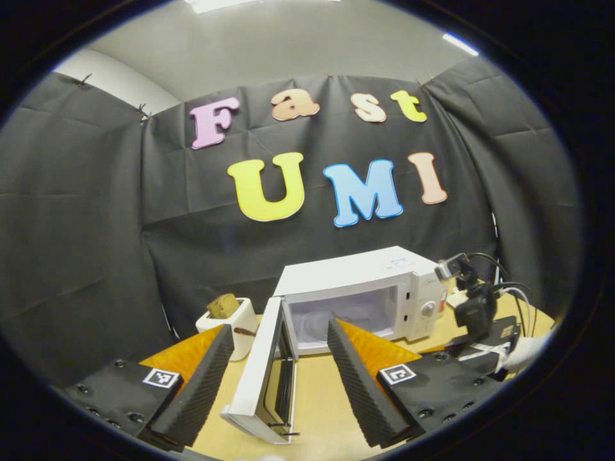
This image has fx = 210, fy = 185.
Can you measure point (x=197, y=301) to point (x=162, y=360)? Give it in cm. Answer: 91.9
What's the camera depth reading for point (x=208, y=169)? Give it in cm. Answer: 85.9
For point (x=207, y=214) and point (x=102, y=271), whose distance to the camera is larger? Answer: point (x=207, y=214)
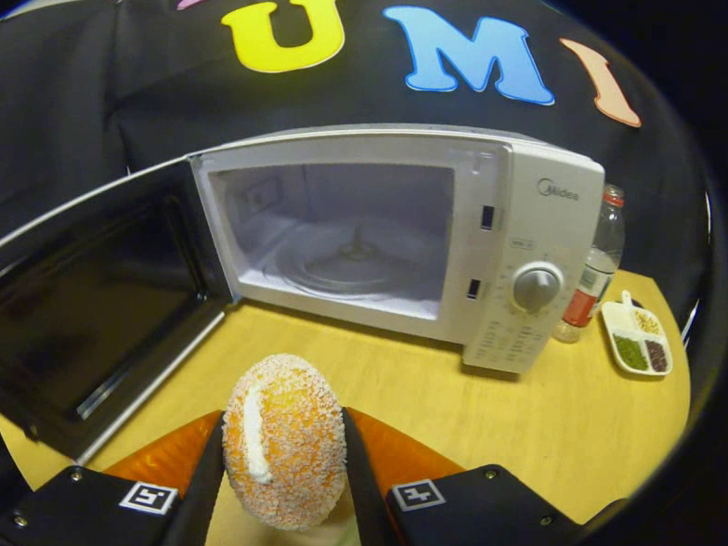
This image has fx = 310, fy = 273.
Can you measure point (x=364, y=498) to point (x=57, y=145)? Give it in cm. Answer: 103.0
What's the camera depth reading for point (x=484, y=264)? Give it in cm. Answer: 24.6
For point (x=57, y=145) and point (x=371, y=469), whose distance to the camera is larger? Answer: point (x=57, y=145)
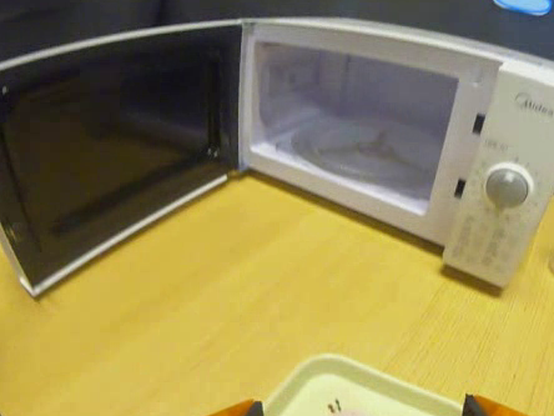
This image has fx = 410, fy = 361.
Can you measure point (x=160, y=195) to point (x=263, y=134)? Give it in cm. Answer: 16.6
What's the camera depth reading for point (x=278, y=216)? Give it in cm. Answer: 49.8
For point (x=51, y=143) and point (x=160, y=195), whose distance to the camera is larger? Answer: point (x=160, y=195)
